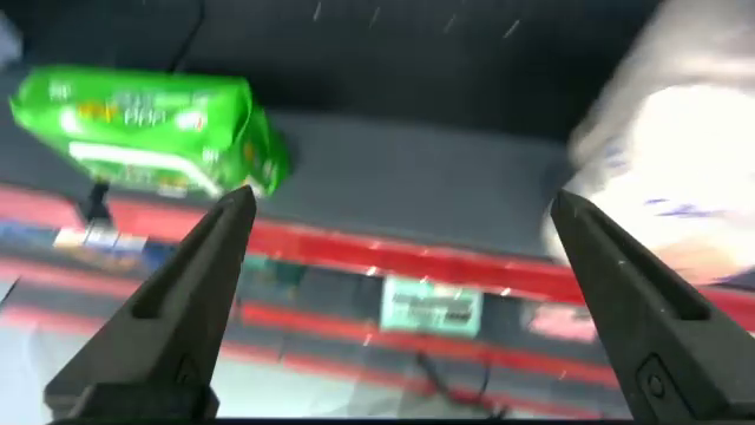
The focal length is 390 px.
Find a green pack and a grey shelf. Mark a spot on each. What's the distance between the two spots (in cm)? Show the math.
Green pack: pixel (140, 130), depth ≈ 29.3 cm
Grey shelf: pixel (389, 177), depth ≈ 38.1 cm
Offset across the image ≈ 19.3 cm
Depth offset = 38.1 − 29.3 = 8.8 cm
Total distance = √(offset across the image² + depth offset²) = √(19.3² + 8.8²) = 21.2 cm
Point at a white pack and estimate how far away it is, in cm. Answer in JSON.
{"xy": [683, 177], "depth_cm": 21.6}
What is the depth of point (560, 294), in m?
0.354
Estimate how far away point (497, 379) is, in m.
1.000
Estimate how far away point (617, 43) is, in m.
0.438
